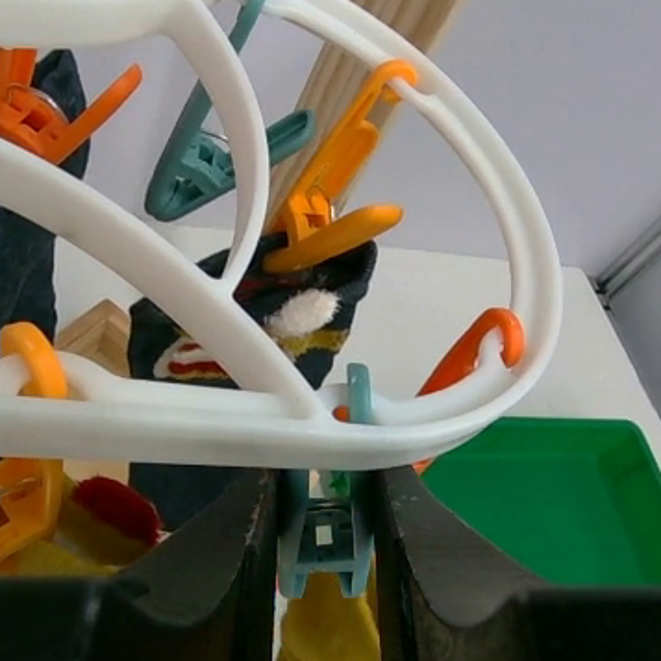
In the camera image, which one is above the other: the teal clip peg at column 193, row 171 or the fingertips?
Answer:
the teal clip peg at column 193, row 171
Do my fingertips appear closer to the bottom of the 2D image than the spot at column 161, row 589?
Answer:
no
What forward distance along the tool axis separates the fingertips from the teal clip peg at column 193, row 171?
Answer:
9.7 cm
